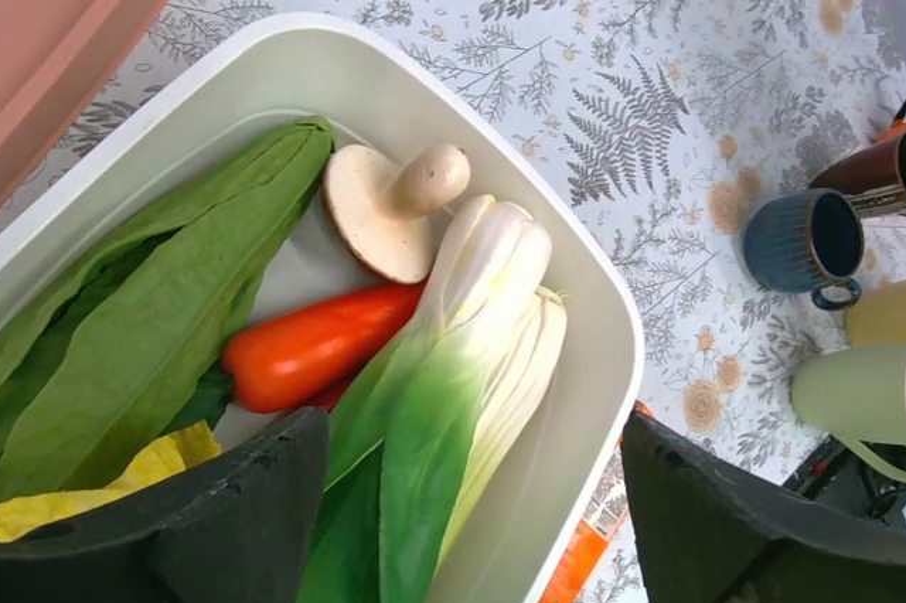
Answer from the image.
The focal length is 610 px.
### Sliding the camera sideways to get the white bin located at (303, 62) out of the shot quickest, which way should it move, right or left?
Right

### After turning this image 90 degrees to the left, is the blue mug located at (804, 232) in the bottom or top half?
Top

